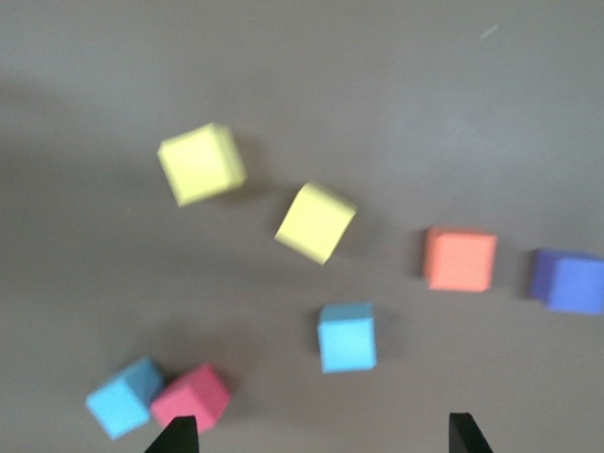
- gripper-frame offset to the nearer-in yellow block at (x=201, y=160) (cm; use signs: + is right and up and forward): (-14.5, 13.7, 30.2)
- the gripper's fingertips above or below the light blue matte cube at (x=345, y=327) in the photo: below
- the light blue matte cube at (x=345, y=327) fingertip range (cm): 32.6
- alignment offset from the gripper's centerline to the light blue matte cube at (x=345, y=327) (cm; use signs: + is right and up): (0.6, -4.8)
